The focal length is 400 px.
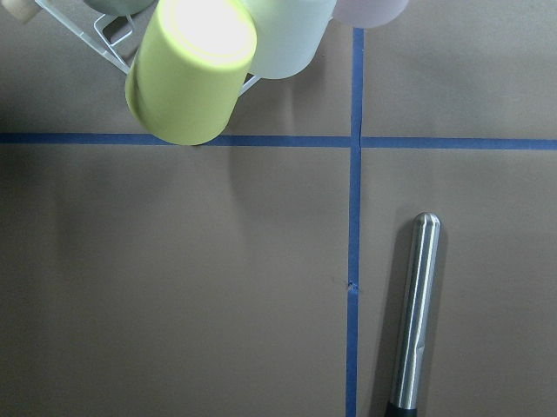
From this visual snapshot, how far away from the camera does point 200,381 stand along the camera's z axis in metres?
0.38

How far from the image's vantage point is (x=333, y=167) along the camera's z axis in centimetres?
37.2

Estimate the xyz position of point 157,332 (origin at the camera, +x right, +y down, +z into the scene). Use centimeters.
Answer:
(-11.4, 11.3, 37.8)

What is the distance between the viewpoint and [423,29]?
367 mm

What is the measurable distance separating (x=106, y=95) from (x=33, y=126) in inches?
2.92

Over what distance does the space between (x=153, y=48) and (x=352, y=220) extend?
22.6 centimetres

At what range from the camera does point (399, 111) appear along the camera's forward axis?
0.37m

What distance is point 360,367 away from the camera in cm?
37.7

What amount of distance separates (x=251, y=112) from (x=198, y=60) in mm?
157

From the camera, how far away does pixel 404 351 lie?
1.179 ft

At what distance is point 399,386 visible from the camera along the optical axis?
0.36 metres

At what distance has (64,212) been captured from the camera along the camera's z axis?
375mm

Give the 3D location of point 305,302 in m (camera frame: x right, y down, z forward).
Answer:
(0.024, 0.085, 0.375)

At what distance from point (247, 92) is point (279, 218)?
11.9 cm

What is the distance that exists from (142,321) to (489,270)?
32.5cm

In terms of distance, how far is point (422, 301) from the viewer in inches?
14.00

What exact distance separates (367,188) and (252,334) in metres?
0.17

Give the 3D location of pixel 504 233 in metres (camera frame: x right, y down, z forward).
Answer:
(0.207, 0.021, 0.371)
